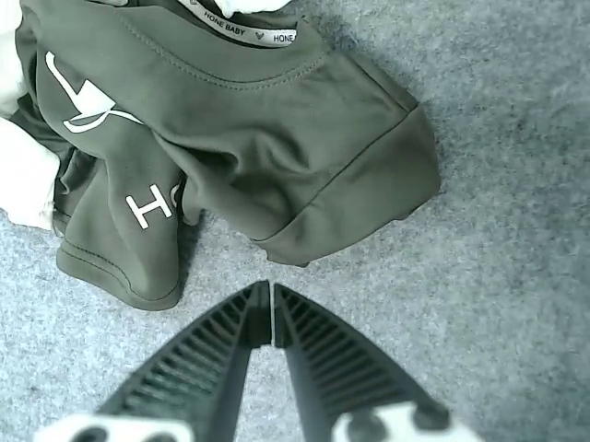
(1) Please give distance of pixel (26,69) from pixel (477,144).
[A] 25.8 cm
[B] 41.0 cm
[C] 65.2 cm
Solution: A
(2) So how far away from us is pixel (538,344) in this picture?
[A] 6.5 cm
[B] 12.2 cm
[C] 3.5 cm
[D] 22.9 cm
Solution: D
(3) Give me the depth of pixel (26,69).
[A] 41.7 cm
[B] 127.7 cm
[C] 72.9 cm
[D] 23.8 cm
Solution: D
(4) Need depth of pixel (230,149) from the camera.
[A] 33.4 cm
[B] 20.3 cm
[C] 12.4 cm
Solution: B
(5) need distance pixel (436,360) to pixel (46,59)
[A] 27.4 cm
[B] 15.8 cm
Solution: A
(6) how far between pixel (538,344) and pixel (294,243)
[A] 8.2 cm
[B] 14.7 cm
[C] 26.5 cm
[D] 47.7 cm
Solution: B
